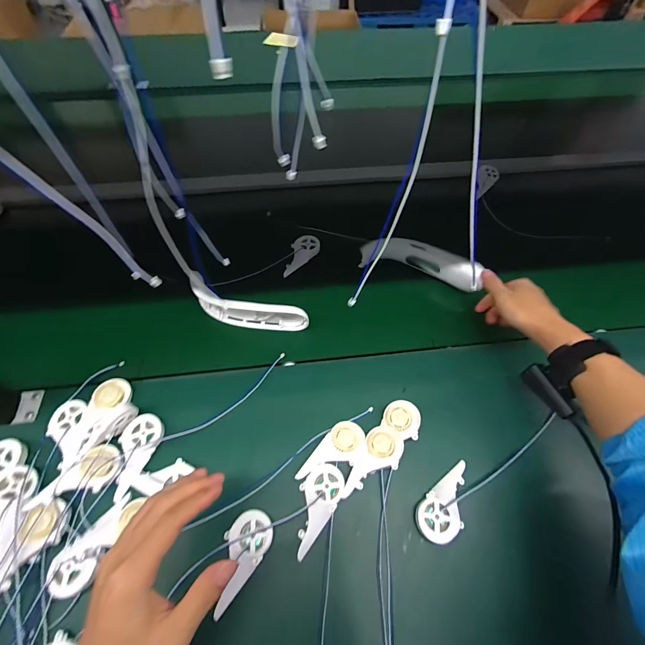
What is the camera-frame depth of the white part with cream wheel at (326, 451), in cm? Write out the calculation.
Edge pixels: (346, 421), (300, 480)
True size parallel to the image plane ≈ 8.9 cm
Size in the image = √((346 − 300)² + (480 − 421)²) = 75 px
Focal length ≈ 330 px
Depth = focal length × true size / size in the image = 330 × 8.9 / 75 = 39.2 cm
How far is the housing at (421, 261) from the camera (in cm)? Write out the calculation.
Edge pixels: (360, 248), (480, 276)
True size parallel to the image plane ≈ 20.2 cm
Size in the image = √((480 − 360)² + (276 − 248)²) = 123 px
Depth = focal length × true size / size in the image = 330 × 20.2 / 123 = 54.2 cm
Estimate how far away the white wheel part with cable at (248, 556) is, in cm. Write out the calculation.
Edge pixels: (273, 528), (213, 618)
True size parallel to the image plane ≈ 11.2 cm
Size in the image = √((273 − 213)² + (618 − 528)²) = 108 px
Depth = focal length × true size / size in the image = 330 × 11.2 / 108 = 34.2 cm
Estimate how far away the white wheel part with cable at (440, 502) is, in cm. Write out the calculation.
Edge pixels: (451, 468), (449, 543)
True size parallel to the image plane ≈ 8.4 cm
Size in the image = √((451 − 449)² + (543 − 468)²) = 75 px
Depth = focal length × true size / size in the image = 330 × 8.4 / 75 = 37.0 cm
